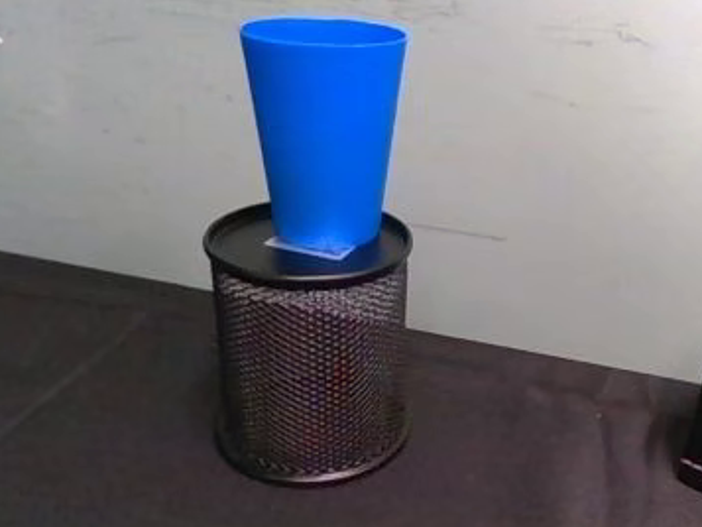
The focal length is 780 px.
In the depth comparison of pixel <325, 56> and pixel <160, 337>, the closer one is pixel <325, 56>.
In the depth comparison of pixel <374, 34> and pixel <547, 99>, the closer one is pixel <374, 34>.
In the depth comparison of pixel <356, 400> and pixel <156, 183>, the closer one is pixel <356, 400>.
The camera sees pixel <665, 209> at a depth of 62 cm.
